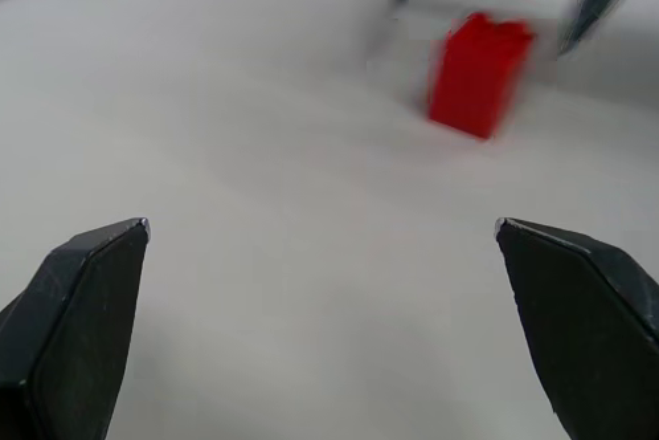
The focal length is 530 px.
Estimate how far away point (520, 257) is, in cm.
9.6
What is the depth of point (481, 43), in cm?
20.8
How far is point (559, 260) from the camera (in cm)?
8.3
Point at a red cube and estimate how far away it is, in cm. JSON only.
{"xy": [486, 53], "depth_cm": 20.4}
